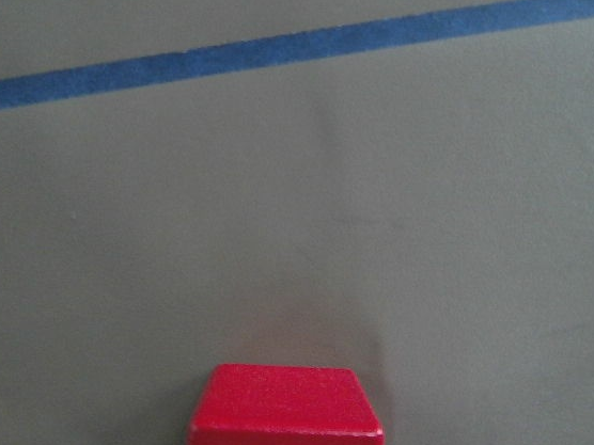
camera depth of the spot at pixel 357,184	0.18 meters.
the spot at pixel 68,438 distance from viewpoint	0.17 meters.
viewer distance to the spot at pixel 404,376	0.18 meters.
measured depth of the spot at pixel 91,328	0.17 meters.
camera depth of the spot at pixel 13,426	0.17 meters.
the spot at pixel 481,171 camera distance	0.18 meters.
estimated depth of the spot at pixel 94,331	0.17 meters.
point-to-point distance the spot at pixel 404,376–the spot at pixel 94,331	0.11 meters.
